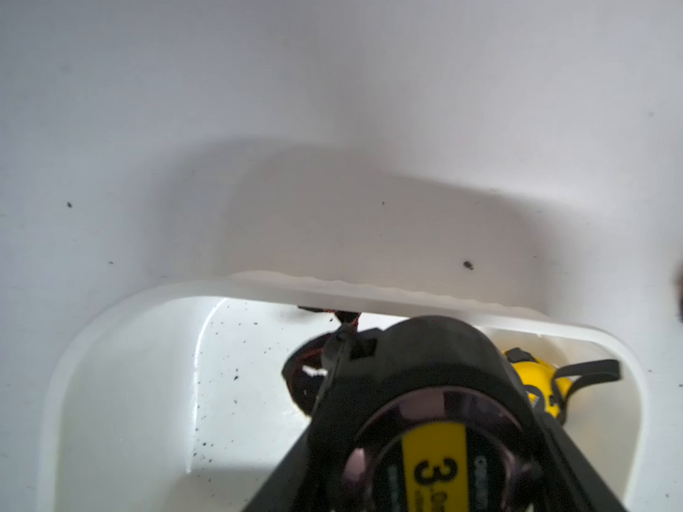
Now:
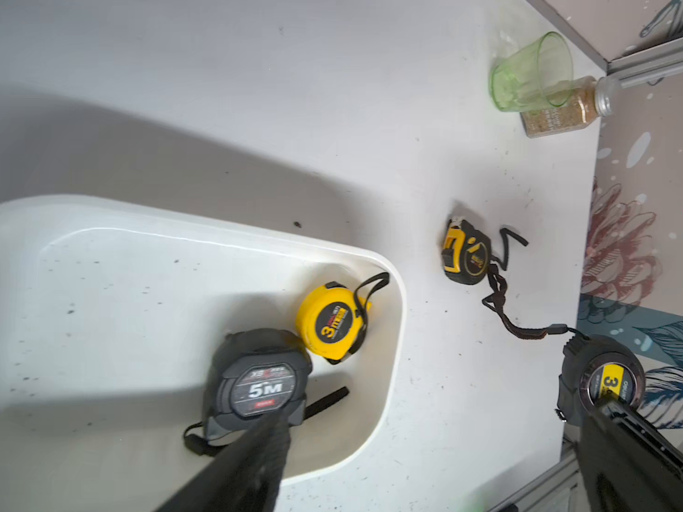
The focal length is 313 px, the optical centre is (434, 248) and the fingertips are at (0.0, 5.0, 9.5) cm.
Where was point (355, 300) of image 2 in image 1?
[552, 383]
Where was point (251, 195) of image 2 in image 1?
[412, 232]
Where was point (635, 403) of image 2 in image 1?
out of view
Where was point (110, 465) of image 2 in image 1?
out of view
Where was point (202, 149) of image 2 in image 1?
[357, 178]
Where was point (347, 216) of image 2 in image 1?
[536, 248]
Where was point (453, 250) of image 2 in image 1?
out of view
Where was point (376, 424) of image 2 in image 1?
out of view
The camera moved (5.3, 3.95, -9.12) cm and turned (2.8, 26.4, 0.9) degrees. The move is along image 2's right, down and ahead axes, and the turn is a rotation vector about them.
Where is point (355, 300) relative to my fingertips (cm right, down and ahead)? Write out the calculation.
Same point in image 1: (552, 383)
Lens distortion: small
Without the rotation = (552, 383) rotated by (-2.8, -26.4, -0.9) degrees = (405, 392)
Shift in y = 392 - 300 = 92 px
Pixels from centre = 392 - 248 = 144 px
Depth = (focal length * move down - pixels from centre * move ahead) / shift = (313 * 3.95 - 144 * (-9.12)) / 92 = (1236.35 - (-1313.28)) / 92 = 2549.63 / 92 = 27.7 cm
Right of the camera ≈ -7.0 cm
Down from the camera ≈ 4.3 cm
Offset = (right, down, depth) - fingertips = (-7.0, 4.3, 27.7) - (0.0, 5.0, 9.5) = (-7.0, -0.7, 18.2) cm
Between the fingers? no
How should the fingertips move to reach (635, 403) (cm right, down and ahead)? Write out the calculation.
Same point in image 1: out of view, so can't triangulate
Depth ≈ 24.7 cm
Right of the camera ≈ 15.9 cm
Down from the camera ≈ 11.5 cm
Offset = (right, down, depth) - fingertips = (15.9, 11.5, 24.7) - (0.0, 5.0, 9.5) = (15.9, 6.5, 15.2) cm
Between the fingers? no
